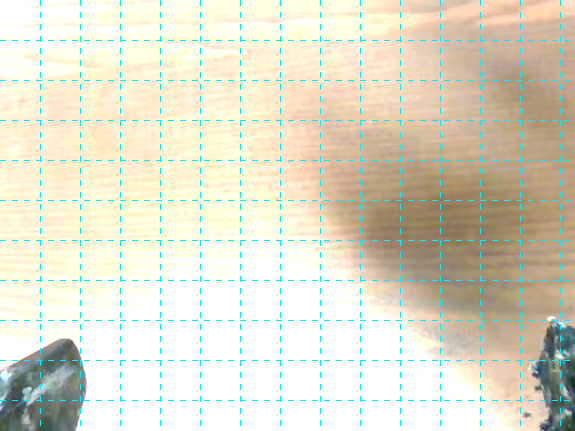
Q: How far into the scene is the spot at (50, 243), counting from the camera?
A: 11.1 inches
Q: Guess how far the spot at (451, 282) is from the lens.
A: 8.9 inches
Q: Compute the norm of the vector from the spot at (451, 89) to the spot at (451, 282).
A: 4.3 inches
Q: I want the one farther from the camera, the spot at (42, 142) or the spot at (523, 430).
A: the spot at (42, 142)
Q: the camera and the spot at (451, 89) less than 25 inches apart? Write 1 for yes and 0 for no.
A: 1
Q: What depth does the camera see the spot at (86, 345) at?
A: 10.2 inches
